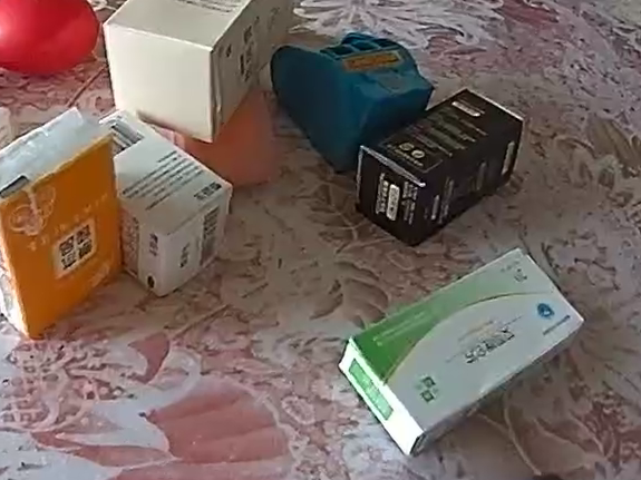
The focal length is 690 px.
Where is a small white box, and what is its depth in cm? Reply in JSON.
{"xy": [176, 213], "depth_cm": 25.9}
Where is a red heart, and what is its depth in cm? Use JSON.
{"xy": [37, 23], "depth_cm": 32.7}
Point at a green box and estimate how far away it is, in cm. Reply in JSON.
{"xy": [460, 346], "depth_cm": 25.3}
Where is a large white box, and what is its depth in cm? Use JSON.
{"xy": [198, 29], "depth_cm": 25.9}
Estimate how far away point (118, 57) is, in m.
0.273
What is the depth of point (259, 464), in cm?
23.6
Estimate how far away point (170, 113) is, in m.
0.288
